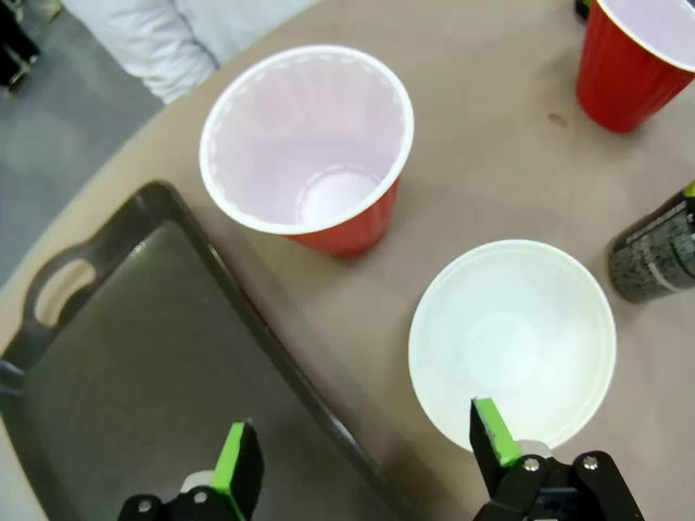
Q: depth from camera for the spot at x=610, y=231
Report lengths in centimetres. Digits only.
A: 24.8
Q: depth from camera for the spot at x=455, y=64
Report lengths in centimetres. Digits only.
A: 28.5
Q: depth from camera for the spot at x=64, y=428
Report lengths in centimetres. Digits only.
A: 24.2
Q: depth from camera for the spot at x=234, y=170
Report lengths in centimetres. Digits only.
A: 21.0
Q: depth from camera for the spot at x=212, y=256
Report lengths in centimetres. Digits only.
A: 24.9
